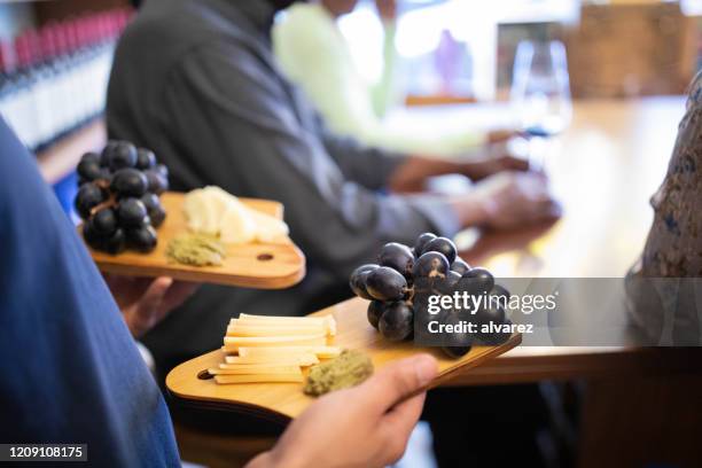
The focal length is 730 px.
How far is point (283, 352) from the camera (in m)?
0.575
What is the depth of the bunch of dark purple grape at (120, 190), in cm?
80.7
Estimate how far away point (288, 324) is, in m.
0.608
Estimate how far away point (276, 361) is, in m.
0.565
